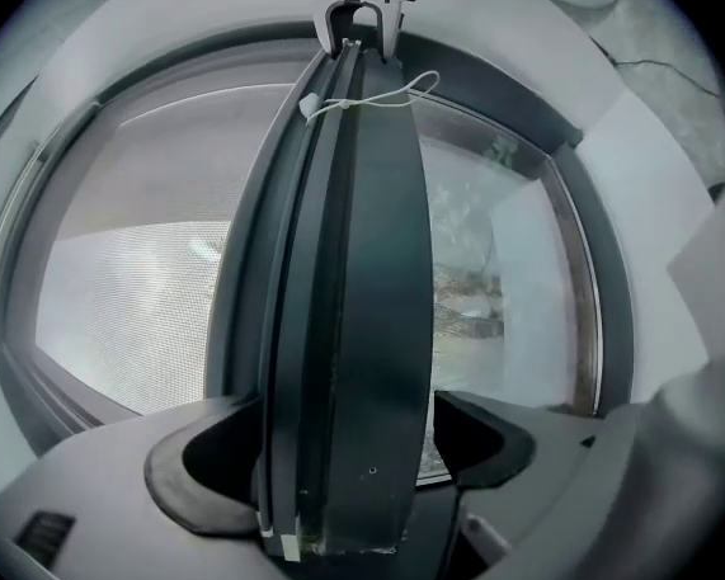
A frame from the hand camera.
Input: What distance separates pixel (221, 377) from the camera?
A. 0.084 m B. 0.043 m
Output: A
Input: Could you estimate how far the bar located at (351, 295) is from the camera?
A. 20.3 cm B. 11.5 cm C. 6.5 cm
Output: B
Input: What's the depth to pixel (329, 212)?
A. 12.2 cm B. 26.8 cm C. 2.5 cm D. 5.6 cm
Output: A
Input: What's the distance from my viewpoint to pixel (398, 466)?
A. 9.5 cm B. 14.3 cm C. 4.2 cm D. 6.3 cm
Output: A
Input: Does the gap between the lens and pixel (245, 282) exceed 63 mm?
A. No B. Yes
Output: B
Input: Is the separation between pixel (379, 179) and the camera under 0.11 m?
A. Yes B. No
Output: B
